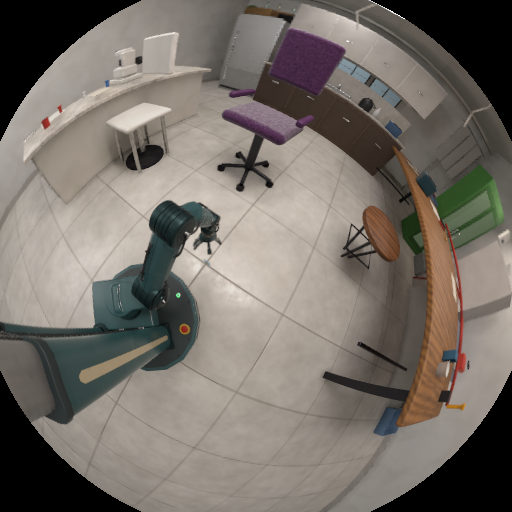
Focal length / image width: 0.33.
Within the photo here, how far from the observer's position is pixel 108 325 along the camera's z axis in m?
0.429

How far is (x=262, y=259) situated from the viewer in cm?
115.5

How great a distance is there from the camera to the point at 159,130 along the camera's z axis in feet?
4.362

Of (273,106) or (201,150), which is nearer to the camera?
(201,150)

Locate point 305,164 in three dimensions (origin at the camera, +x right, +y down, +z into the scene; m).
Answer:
(0.585, -1.082, 1.738)

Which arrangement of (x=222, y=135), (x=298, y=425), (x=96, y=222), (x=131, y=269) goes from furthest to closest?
1. (x=222, y=135)
2. (x=96, y=222)
3. (x=298, y=425)
4. (x=131, y=269)

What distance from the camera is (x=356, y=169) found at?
220.4 centimetres

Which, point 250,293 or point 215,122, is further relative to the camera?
point 215,122

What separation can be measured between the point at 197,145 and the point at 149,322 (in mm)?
1647

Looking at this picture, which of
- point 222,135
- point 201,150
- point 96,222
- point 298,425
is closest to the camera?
point 298,425

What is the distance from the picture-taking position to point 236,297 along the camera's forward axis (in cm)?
101.7

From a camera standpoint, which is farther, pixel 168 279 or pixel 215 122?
pixel 215 122

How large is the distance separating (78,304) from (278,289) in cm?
143.9

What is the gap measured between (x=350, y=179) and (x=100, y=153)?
117.43 inches

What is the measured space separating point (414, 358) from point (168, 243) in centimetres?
233.4

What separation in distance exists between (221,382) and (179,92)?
104.43 inches

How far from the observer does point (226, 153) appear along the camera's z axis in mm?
1444

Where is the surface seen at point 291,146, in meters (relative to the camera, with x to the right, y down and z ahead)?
(0.455, -1.403, 1.819)

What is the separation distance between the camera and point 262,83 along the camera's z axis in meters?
1.876

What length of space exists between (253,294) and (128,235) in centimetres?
95.8

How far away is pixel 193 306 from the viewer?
2.325 feet

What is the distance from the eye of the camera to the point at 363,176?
2.197m

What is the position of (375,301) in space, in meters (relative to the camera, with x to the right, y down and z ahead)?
(1.187, 0.452, 1.344)
